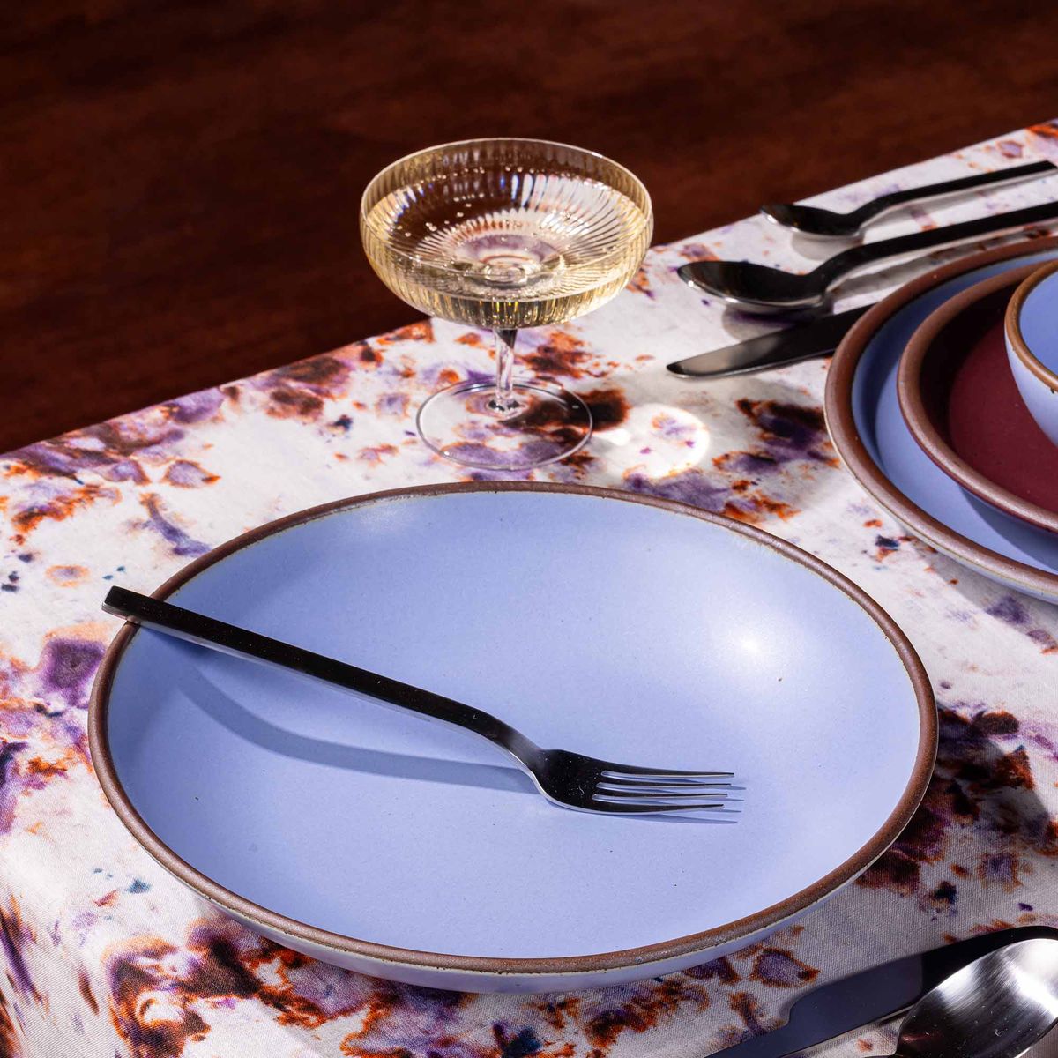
depth from camera for the periwinkle ceramic plate near x=566, y=679
approximately 68.3 centimeters
Estimate the ribbed coupe glass near x=506, y=275's real width, not how big it looks in the image.
approximately 10.2 centimeters
The spoon bowl near x=756, y=286, length end to end?
approximately 6.1 centimeters
